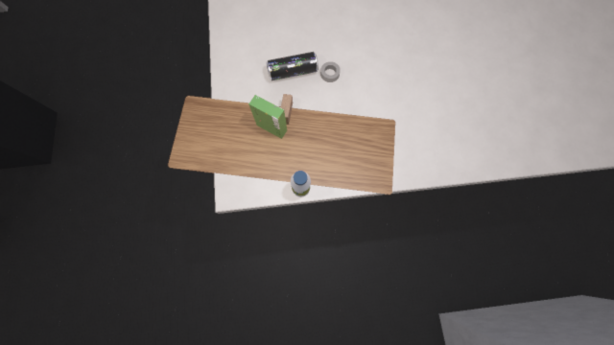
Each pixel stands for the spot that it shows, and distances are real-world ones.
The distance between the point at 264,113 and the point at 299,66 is 195 mm.
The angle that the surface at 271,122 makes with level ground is 89°.
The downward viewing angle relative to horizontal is 75°.
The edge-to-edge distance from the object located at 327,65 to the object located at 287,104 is 109 mm.
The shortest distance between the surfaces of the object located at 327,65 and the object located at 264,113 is 179 mm.
